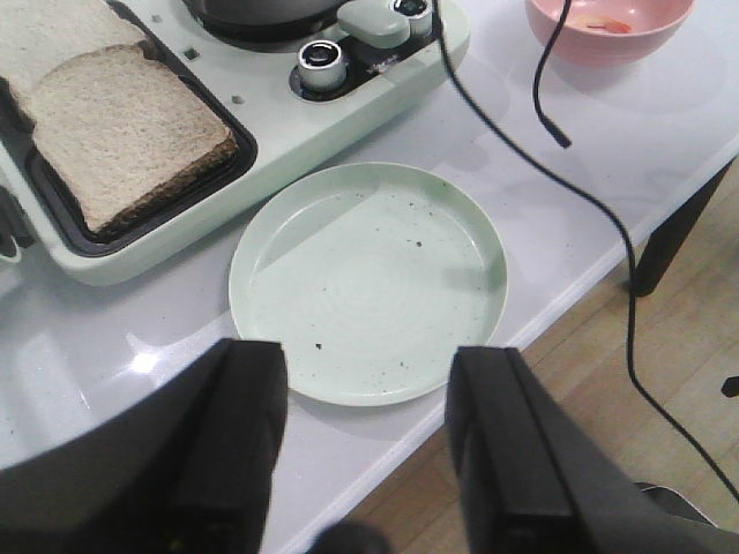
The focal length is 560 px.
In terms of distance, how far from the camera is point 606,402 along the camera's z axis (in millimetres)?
1097

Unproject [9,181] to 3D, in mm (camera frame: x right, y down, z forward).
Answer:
(-239, -46, 379)

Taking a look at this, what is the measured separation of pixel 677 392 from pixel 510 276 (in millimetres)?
897

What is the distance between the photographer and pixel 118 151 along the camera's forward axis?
36.8cm

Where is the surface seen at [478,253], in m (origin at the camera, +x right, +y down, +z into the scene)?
(0.076, 0.001, 0.396)

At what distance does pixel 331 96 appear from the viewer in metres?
0.407

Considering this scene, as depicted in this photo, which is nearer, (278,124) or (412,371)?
(412,371)

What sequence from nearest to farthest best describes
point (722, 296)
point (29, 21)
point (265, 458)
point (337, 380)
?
point (265, 458)
point (337, 380)
point (29, 21)
point (722, 296)

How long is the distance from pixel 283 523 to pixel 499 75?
390 millimetres

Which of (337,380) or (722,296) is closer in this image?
(337,380)

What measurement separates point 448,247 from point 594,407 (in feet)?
2.766

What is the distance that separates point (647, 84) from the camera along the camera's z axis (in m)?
0.481

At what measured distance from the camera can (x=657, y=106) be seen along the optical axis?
1.532 feet

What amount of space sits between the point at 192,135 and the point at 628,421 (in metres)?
1.006

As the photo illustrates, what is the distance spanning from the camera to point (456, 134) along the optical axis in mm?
464

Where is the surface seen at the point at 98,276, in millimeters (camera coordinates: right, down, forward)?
(-168, 16, 353)

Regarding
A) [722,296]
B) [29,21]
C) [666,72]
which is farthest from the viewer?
[722,296]

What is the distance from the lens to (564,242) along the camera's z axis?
0.402 metres

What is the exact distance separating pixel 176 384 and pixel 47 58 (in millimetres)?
408

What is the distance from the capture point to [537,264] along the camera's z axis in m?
0.394

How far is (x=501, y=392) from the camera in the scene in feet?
0.318

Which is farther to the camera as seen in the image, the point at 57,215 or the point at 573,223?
the point at 573,223

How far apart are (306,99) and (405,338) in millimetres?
184
